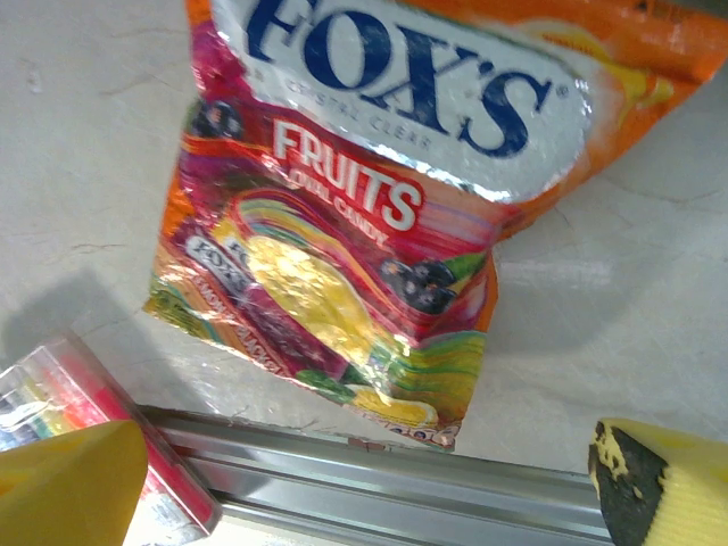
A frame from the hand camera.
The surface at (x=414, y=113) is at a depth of 9.9 cm.
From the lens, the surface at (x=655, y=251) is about 13.6 cm away.
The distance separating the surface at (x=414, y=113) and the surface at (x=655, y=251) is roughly 9.2 cm.
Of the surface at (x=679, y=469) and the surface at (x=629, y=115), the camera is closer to the surface at (x=679, y=469).
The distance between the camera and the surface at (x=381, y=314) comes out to 12.3 cm.
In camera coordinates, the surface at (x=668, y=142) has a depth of 12.4 cm.
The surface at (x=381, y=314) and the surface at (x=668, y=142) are 9.4 cm apart.
